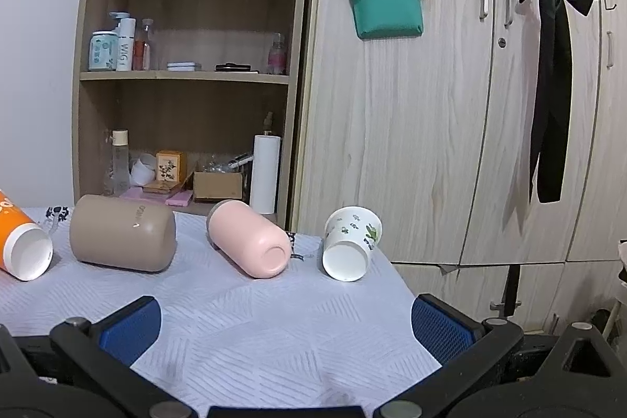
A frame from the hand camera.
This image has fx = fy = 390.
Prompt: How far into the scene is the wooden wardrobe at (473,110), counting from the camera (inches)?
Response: approximately 28.3 in

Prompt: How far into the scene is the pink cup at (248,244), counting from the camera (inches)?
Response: approximately 15.6 in

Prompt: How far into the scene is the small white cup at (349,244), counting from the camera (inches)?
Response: approximately 16.3 in

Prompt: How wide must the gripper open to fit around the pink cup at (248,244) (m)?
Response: approximately 0.060 m

